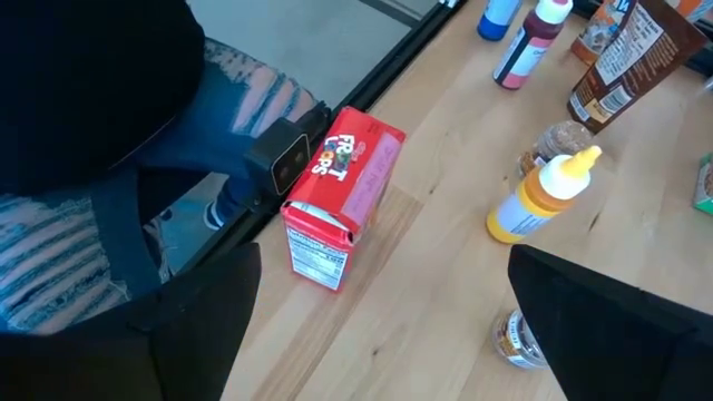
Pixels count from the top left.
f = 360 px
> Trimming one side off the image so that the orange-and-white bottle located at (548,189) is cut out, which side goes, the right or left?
right
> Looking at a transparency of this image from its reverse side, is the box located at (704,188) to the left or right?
left
